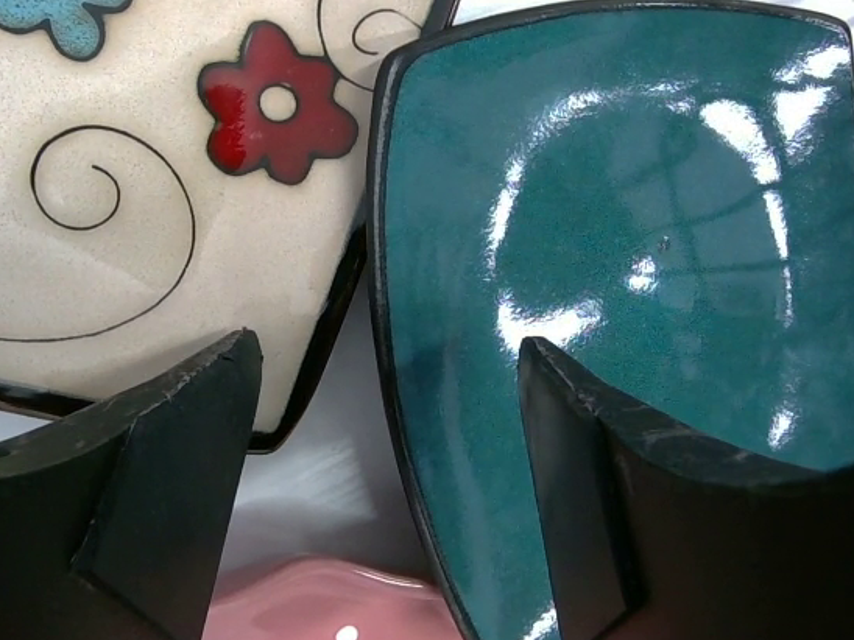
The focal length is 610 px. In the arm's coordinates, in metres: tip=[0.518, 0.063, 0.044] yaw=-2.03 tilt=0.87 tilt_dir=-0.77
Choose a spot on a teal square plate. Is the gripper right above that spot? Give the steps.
Teal square plate: pixel (616, 179)
Spot straight below the gripper: (386, 348)
Gap right in the image ≈ 0.072 m
Gap up in the image ≈ 0.044 m
Image right, in the arm's axes = (cos(yaw), sin(yaw)) = (cos(-2.03), sin(-2.03)) = (-0.443, -0.896)
Image up, in the arm's axes = (-sin(yaw), cos(yaw)) = (0.896, -0.443)
Move = gap right * image right + gap up * image up = 0.072 * (-0.443, -0.896) + 0.044 * (0.896, -0.443) = (0.008, -0.084) m
Target = tip + move = (0.518, 0.063) + (0.008, -0.084) = (0.526, -0.021) m
Distance to move = sqrt(0.008^2 + (-0.084)^2) = 0.084 m
Lined up (within 0.02 m)? 0.084 >= 0.02, so no
